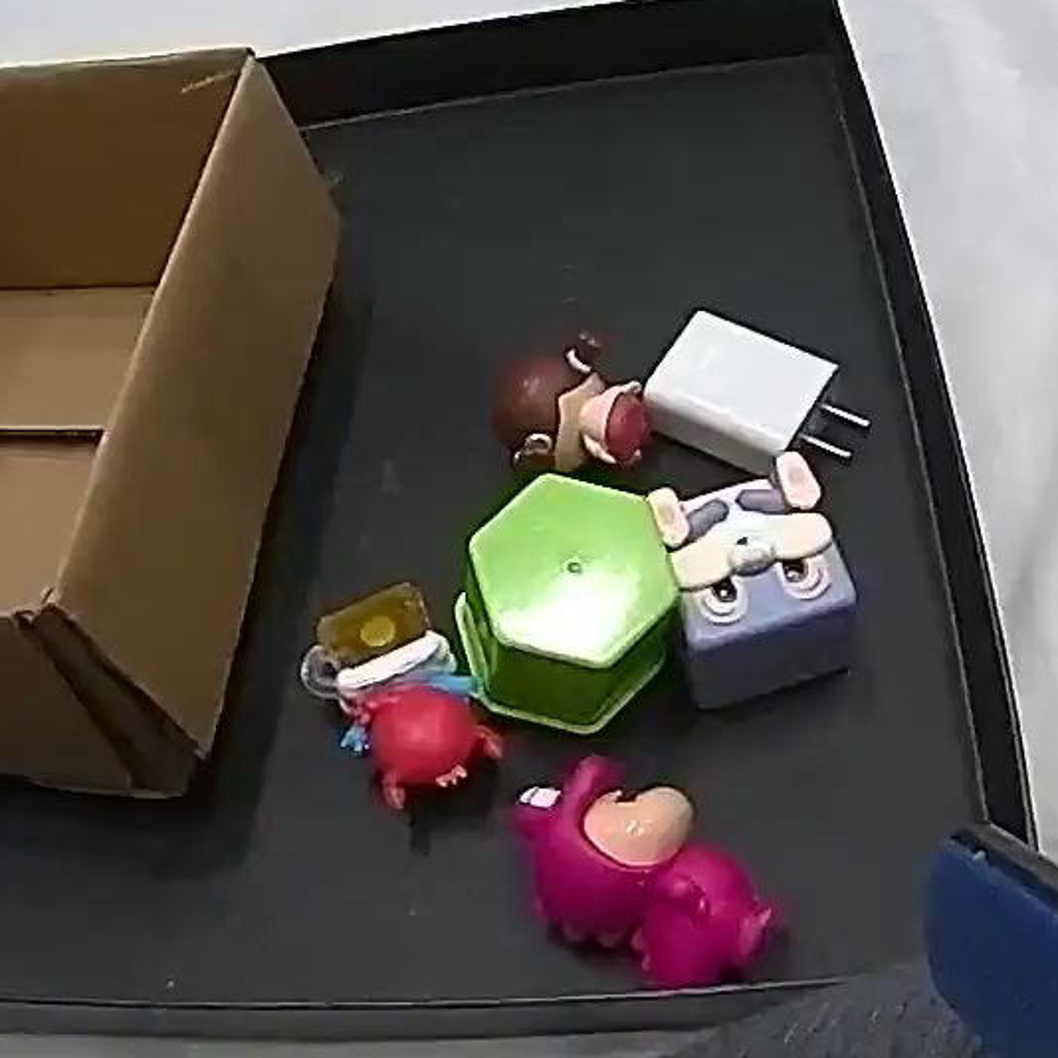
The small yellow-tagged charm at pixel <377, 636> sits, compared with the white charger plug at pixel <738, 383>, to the left in the photo.
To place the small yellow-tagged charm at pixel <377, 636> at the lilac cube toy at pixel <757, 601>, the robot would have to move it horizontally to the right in the image.
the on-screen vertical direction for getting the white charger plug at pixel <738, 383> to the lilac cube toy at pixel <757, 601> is down
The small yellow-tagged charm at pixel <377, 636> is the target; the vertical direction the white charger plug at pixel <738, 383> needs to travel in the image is down.
